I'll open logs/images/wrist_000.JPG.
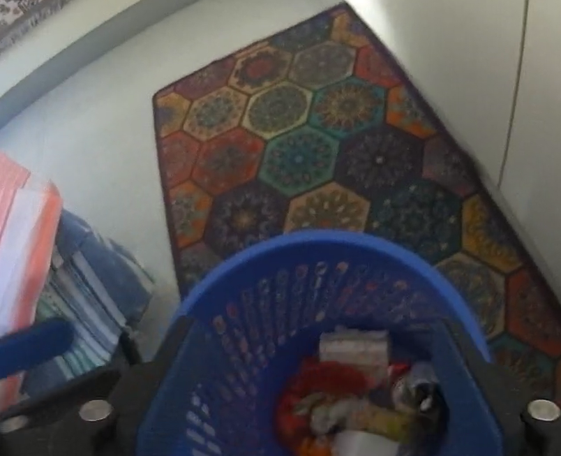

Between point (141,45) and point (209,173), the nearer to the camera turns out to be point (209,173).
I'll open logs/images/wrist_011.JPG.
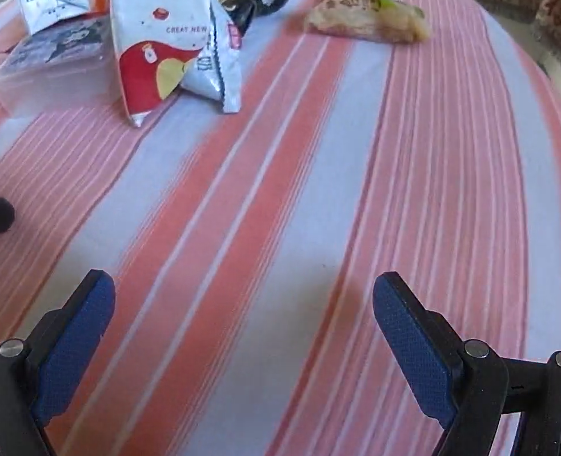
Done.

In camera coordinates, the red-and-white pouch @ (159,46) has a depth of 147 millimetres.
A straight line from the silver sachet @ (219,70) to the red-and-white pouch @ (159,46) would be 35 millimetres long.
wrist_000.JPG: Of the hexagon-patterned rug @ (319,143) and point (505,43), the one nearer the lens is point (505,43).
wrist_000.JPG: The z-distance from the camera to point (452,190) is 588 millimetres.
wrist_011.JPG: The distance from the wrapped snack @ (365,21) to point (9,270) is 259 millimetres.
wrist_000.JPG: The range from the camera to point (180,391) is 95 millimetres.
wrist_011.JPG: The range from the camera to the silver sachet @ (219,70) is 169 millimetres.
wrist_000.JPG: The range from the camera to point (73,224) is 503 millimetres.
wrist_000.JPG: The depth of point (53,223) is 321 millimetres.
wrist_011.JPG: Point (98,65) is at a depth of 156 millimetres.
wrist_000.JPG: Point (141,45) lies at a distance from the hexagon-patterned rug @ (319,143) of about 633 millimetres.
